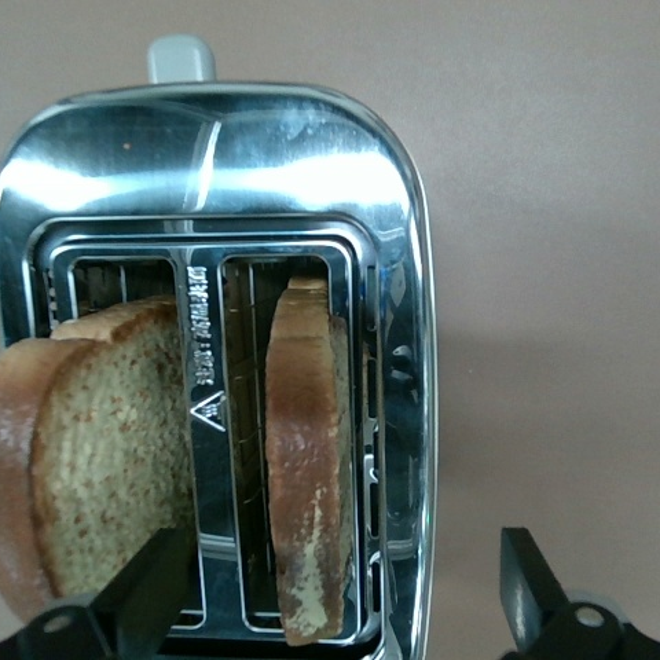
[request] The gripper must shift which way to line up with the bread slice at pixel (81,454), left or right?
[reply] Compared with the jaws, the bread slice at pixel (81,454) is off to the left.
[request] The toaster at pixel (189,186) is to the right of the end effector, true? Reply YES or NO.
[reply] NO.
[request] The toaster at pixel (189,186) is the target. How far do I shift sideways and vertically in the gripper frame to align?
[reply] The alignment correction needed for the toaster at pixel (189,186) in the tool frame is 5.0 cm to the left and 10.9 cm up.
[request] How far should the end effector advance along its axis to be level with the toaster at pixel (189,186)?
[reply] The approach depth from the fingertips to the toaster at pixel (189,186) is about 1.4 cm.
